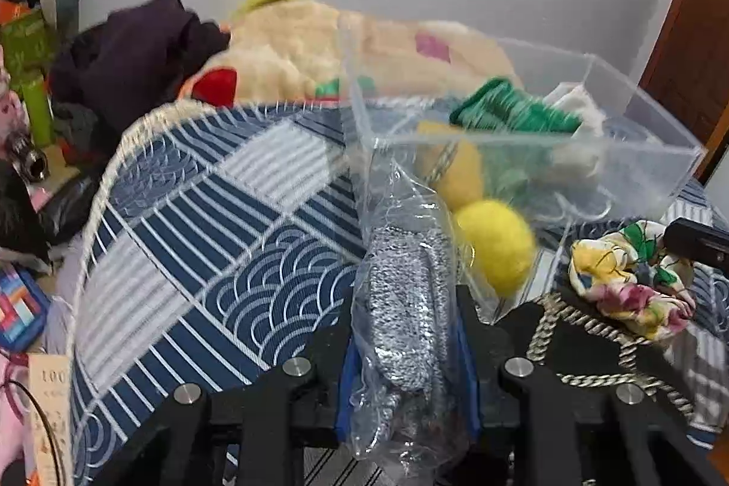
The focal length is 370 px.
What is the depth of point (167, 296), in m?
0.153
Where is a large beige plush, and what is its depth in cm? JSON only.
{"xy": [314, 52], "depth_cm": 63.7}
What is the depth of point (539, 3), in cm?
157.4
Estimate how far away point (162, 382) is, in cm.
12.1
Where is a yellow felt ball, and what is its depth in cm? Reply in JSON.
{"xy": [496, 241], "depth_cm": 16.5}
